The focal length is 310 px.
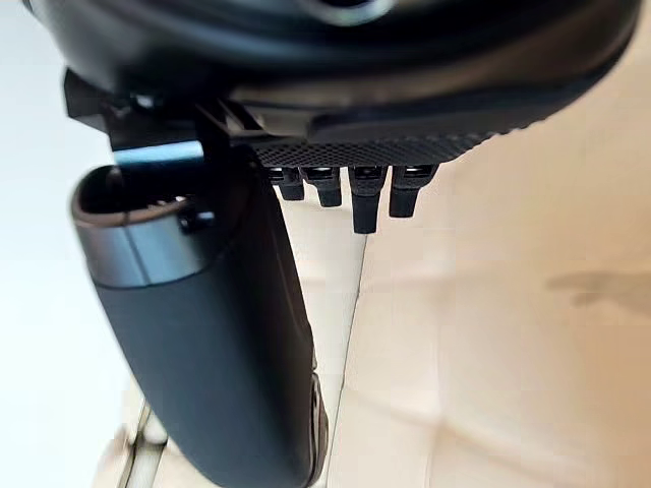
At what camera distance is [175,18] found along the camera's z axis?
3.9 cm

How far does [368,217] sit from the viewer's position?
0.561 feet

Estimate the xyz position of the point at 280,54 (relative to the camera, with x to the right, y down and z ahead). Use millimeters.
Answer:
(-7, -28, 44)

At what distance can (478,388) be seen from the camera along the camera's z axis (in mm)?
350

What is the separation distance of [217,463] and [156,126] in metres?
0.066

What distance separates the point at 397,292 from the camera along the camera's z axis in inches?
20.66

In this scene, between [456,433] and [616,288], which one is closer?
[616,288]

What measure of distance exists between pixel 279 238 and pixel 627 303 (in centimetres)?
30.6

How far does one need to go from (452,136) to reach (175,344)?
0.064 meters

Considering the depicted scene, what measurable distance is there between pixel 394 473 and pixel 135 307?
508 mm

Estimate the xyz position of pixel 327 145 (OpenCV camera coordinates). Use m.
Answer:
(-0.001, -0.023, 0.068)

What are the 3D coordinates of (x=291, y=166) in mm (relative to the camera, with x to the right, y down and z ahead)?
(-11, -22, 84)

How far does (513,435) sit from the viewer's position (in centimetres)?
30.1

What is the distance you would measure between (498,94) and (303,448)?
0.084 m

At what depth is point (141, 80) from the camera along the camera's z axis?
0.151 ft

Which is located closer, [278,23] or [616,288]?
[278,23]

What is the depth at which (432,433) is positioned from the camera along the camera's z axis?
0.393 meters

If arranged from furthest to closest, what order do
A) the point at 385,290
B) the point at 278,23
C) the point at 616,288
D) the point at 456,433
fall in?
1. the point at 385,290
2. the point at 456,433
3. the point at 616,288
4. the point at 278,23

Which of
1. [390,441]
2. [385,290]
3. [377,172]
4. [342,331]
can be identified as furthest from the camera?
[342,331]

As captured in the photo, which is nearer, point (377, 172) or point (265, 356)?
point (265, 356)

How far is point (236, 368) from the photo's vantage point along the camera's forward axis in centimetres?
5.5

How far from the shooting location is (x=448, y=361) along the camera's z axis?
0.396 meters

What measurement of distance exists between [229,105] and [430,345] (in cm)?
44.1
